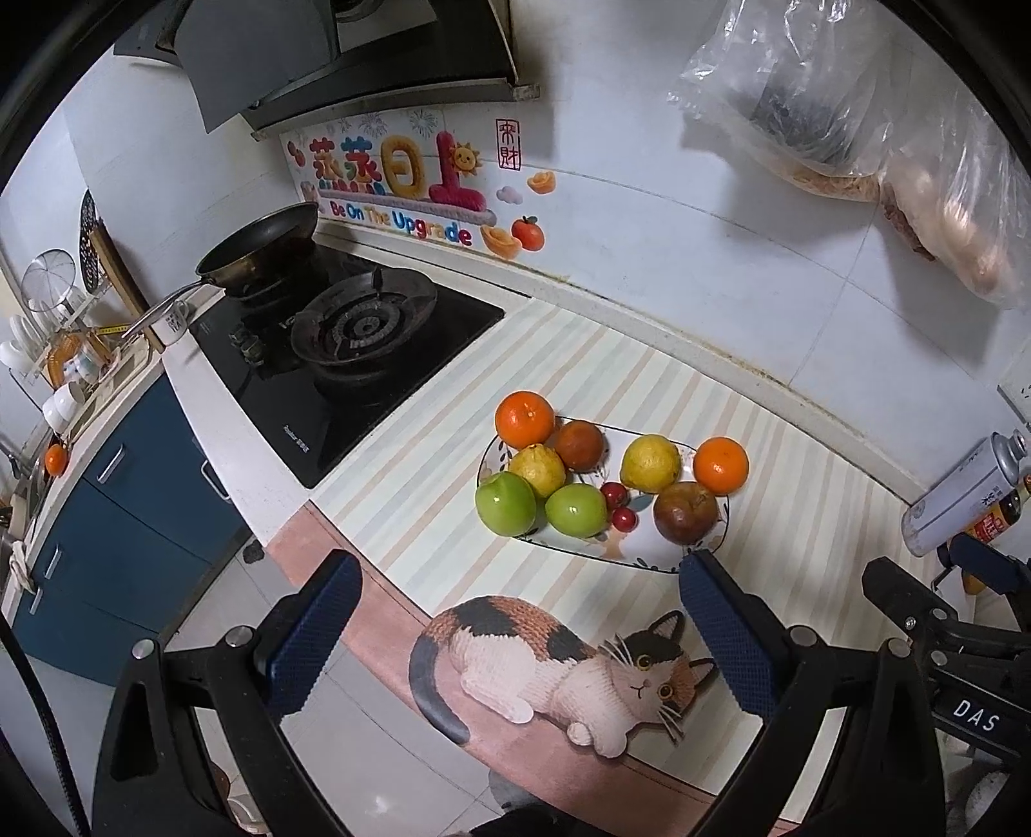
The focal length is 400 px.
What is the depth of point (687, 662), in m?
0.319
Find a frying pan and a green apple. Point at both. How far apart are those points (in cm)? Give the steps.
Frying pan: pixel (241, 263), depth: about 56.6 cm
Green apple: pixel (506, 504), depth: about 34.8 cm
Offset across the image: about 65.1 cm
Depth offset = 56.6 - 34.8 = 21.8 cm
Distance = sqrt(offset across the image^2 + depth offset^2) = sqrt(65.1^2 + 21.8^2) = 68.7 cm
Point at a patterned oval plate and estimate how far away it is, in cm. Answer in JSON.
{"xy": [642, 547], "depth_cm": 38.5}
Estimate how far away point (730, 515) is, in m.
0.406
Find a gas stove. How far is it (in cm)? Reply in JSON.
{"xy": [323, 347], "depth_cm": 56.2}
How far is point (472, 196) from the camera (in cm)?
55.9
